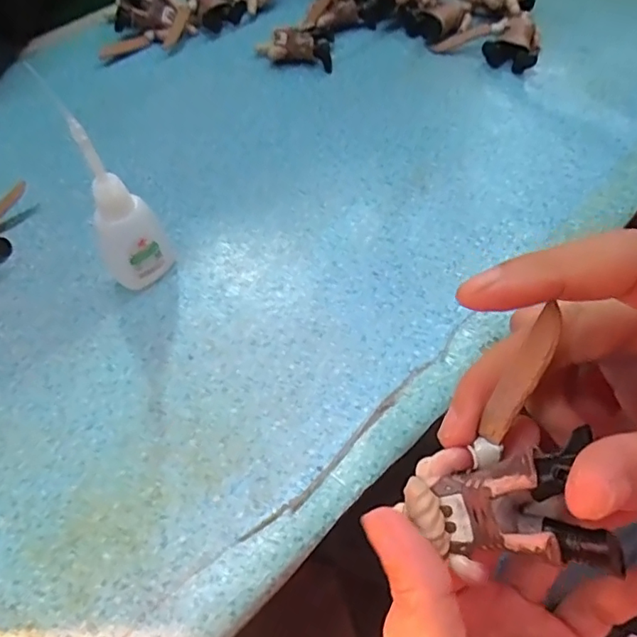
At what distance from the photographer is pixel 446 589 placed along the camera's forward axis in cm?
13.5

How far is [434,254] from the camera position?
0.297m

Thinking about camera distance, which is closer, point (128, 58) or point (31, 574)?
point (31, 574)

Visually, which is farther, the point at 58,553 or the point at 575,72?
the point at 575,72

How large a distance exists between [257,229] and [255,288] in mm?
43

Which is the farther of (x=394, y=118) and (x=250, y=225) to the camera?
(x=394, y=118)

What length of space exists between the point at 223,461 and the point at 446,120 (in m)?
0.265

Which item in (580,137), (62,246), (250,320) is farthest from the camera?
(580,137)

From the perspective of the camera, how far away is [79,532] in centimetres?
21.8

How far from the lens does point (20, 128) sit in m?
0.353

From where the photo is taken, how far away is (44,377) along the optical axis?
257mm

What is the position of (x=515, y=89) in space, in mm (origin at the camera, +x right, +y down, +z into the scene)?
(143, -165, 378)

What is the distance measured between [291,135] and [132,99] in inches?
4.78

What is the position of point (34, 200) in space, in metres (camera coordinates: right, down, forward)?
(-0.175, -0.073, 0.322)

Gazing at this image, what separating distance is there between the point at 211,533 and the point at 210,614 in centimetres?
3.0

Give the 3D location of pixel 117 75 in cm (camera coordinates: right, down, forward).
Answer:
(-15.0, -18.2, 39.1)

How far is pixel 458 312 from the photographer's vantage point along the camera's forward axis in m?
0.275

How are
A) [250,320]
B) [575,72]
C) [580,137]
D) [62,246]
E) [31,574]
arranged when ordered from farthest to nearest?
[575,72]
[580,137]
[62,246]
[250,320]
[31,574]

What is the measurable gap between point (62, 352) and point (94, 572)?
10.8 cm

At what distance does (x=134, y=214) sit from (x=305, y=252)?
0.094 metres

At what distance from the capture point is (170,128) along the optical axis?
14.16 inches

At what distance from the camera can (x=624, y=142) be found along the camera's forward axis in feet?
1.125

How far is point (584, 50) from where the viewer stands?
0.404m
